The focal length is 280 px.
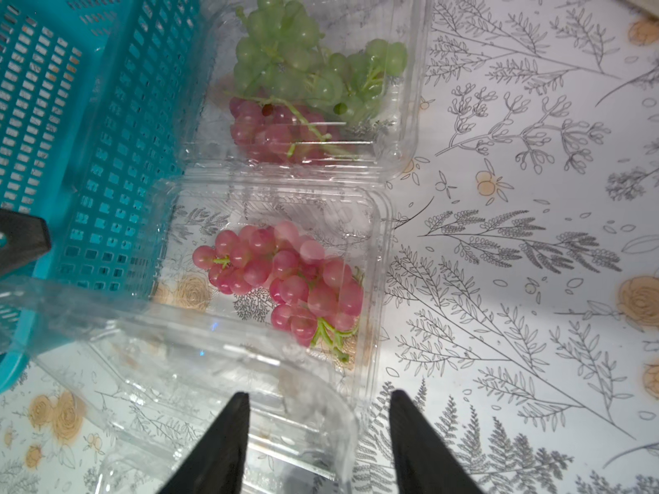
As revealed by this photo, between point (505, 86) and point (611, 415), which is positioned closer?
point (611, 415)

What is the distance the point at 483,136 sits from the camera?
20.7cm

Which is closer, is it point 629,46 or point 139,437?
point 629,46

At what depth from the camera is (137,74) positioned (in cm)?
19.6

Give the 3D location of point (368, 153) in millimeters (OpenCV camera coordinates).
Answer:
(31, -70, 226)

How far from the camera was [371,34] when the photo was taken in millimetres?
246

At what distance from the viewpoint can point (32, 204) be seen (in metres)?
0.318

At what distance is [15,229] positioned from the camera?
0.116 m

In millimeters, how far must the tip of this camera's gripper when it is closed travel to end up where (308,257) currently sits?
104

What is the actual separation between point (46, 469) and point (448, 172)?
1.453 ft

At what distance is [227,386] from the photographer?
21.9cm

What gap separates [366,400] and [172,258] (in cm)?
21.0

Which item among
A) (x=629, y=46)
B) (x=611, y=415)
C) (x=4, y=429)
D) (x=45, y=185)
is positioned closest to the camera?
(x=611, y=415)

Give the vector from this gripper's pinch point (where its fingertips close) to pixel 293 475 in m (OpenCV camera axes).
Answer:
(-0.022, 0.102, 0.102)

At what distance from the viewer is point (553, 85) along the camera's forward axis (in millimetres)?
201

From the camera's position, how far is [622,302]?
0.559ft

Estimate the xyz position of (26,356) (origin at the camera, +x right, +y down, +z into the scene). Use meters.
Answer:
(-0.172, 0.058, 0.147)

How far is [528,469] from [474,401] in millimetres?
41

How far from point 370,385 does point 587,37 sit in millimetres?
270

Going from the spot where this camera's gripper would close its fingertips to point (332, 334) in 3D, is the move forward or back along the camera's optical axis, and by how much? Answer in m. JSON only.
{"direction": "forward", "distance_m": 0.096}

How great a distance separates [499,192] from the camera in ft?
0.647

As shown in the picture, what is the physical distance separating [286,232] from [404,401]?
0.133 m

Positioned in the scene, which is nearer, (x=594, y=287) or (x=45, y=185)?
(x=594, y=287)

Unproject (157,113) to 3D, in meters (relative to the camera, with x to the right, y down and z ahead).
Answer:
(-0.144, -0.104, 0.225)

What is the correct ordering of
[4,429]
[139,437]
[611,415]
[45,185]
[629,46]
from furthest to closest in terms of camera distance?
[45,185]
[4,429]
[139,437]
[629,46]
[611,415]

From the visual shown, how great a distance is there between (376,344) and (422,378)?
35 mm

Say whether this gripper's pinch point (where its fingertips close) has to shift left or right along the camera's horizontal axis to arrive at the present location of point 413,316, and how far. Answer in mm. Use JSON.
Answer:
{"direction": "right", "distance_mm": 62}
